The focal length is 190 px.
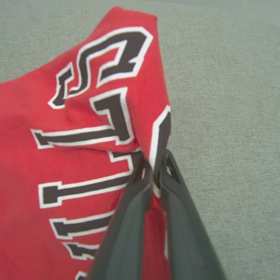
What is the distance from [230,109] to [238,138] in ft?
0.11

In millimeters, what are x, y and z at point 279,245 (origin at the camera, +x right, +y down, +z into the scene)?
(128, 97, 167)

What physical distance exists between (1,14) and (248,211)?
0.36 meters

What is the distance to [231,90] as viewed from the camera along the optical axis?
22.6cm

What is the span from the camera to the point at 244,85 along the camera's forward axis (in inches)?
9.16

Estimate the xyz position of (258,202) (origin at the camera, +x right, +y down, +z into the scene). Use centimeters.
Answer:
(11.4, 6.0, 17.9)

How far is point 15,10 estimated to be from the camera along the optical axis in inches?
9.62

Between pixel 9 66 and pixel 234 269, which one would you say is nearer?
pixel 234 269

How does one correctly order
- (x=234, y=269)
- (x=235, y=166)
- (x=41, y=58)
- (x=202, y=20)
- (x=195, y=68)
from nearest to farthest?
(x=234, y=269)
(x=235, y=166)
(x=41, y=58)
(x=195, y=68)
(x=202, y=20)

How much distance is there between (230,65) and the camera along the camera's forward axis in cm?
24.4

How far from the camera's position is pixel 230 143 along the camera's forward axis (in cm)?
19.7

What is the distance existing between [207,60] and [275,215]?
193mm

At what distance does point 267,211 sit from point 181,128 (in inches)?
4.52

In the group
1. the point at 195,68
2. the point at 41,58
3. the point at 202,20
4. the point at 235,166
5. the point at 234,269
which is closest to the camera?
the point at 234,269

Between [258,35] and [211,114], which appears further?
[258,35]

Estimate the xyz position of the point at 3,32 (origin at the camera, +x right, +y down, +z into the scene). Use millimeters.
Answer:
(-159, -125, 223)

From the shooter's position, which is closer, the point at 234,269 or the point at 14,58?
the point at 234,269

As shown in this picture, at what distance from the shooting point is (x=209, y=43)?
0.26m

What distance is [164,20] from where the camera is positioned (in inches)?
10.54

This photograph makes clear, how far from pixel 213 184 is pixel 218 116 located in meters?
0.08

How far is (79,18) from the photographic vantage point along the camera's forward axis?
249 mm

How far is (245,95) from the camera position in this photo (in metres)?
0.23

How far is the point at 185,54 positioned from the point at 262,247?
0.737ft
